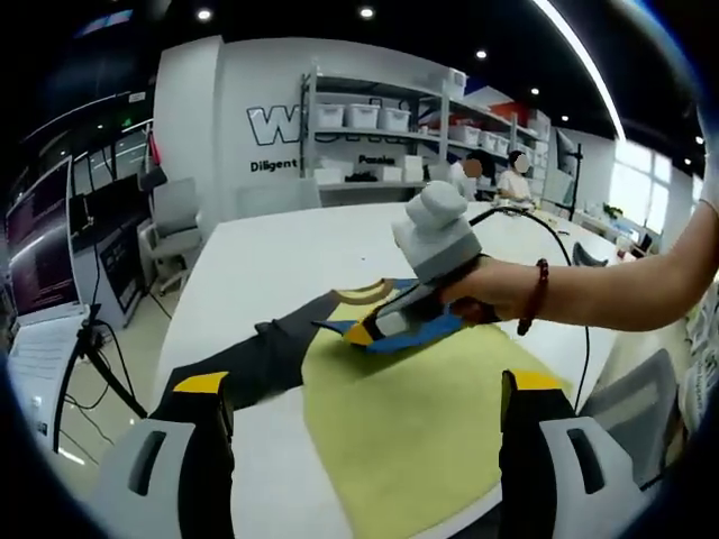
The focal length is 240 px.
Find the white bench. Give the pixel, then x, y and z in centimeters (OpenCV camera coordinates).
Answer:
(281, 253), at (-24.0, -4.6, 65.8)

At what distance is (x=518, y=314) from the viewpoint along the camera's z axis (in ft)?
0.604

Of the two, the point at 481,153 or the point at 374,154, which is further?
the point at 374,154

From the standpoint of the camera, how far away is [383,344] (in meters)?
0.351

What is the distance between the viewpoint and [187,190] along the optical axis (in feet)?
5.276

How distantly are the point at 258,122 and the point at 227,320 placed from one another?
8.249 feet

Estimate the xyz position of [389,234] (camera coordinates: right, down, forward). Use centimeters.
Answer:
(8.4, -12.0, 81.1)

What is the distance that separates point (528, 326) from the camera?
183 mm

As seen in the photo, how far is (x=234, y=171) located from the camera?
2146 millimetres

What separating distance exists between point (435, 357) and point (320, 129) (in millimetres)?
2078

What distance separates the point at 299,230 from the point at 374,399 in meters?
0.686

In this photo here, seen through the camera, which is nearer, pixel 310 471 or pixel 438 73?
pixel 310 471

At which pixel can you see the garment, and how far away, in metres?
[431,410], 0.255 metres

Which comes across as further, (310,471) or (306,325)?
(306,325)

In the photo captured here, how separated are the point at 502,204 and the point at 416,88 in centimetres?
171.6

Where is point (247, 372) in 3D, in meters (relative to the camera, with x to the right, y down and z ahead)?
(-0.170, 0.150, 0.293)

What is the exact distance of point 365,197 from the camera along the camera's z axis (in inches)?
110.43

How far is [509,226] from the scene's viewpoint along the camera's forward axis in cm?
102.7

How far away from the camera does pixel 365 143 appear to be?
8.708ft
